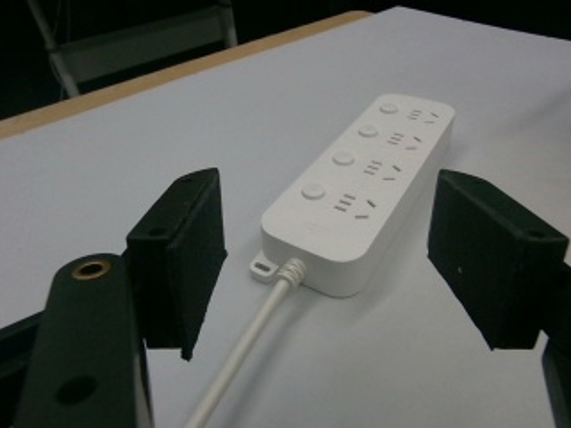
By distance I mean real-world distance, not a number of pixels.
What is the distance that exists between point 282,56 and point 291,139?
22.5 centimetres

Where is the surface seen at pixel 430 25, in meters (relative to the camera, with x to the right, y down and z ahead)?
(0.224, -0.290, 0.583)

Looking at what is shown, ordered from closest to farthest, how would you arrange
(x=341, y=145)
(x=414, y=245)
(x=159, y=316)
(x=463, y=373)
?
1. (x=159, y=316)
2. (x=463, y=373)
3. (x=414, y=245)
4. (x=341, y=145)

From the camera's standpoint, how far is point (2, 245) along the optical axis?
10.84 inches

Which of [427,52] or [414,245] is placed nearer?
[414,245]

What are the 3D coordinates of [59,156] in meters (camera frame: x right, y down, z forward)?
(-0.209, -0.054, 0.363)

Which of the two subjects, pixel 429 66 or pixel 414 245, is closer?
pixel 414 245

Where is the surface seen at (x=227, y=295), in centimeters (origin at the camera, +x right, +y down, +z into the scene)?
(-3.4, 4.8, 22.8)

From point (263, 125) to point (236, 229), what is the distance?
0.481 ft

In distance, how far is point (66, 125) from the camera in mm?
409

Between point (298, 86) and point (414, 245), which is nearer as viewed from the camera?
point (414, 245)

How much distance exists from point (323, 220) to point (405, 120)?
135 millimetres

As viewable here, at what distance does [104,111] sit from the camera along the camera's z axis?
1.413 ft

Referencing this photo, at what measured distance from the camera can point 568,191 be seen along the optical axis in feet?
0.898

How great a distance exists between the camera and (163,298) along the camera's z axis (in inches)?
3.10

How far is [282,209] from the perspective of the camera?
236 mm

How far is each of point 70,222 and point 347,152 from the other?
20.9 centimetres

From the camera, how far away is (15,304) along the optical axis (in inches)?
9.21

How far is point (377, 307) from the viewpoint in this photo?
21.3 cm

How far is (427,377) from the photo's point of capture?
18.1 cm

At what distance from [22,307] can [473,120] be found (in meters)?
0.386

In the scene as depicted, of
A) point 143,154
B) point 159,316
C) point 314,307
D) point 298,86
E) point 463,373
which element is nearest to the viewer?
point 159,316
